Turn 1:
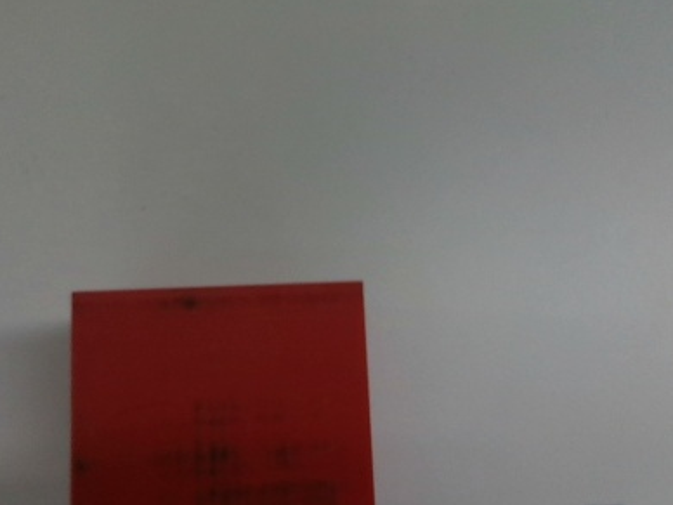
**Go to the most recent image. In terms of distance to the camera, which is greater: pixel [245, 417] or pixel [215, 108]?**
pixel [215, 108]

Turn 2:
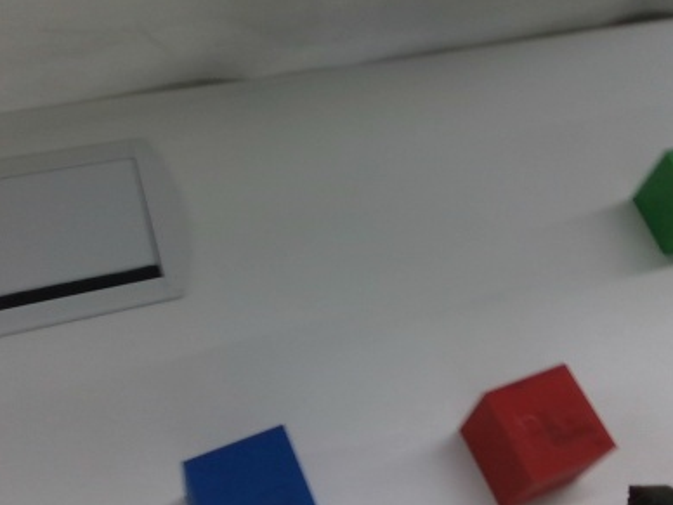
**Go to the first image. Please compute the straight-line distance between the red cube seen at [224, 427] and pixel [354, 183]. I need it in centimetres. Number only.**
7.0

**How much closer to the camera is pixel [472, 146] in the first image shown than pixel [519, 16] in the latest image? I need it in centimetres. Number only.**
37.9

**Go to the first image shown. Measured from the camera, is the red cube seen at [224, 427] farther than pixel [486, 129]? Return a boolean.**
false

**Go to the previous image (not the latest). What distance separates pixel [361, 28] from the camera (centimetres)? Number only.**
18.1

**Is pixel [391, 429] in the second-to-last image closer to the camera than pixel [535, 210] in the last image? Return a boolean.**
true

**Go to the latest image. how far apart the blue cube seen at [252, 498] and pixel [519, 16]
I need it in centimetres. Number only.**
38.9

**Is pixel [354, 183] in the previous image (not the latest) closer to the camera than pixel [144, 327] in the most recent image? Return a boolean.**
true

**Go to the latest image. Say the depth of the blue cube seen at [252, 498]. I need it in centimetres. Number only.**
33.9

